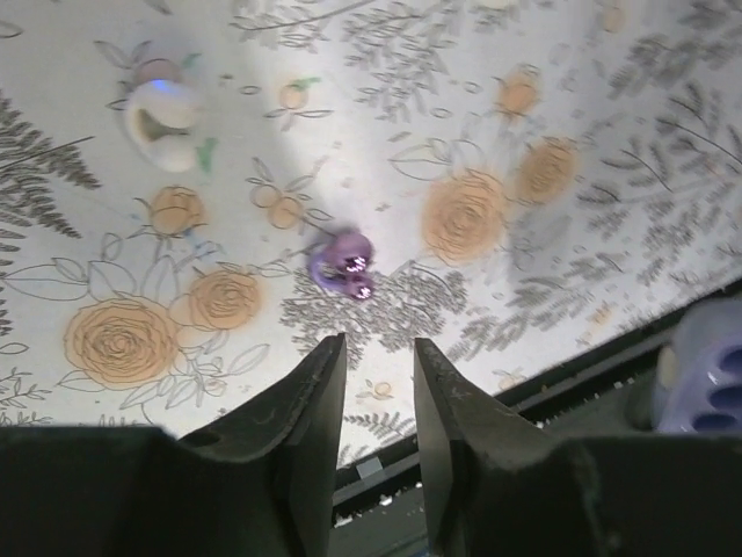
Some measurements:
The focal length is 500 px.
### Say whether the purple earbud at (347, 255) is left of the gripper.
Yes.

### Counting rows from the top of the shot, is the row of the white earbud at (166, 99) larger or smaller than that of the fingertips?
Smaller.

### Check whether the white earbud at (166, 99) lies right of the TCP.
No.

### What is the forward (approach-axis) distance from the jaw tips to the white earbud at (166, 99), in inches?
About 2.2 inches.

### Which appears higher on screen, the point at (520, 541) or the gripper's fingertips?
The gripper's fingertips.

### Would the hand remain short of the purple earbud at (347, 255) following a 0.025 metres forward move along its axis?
Yes.

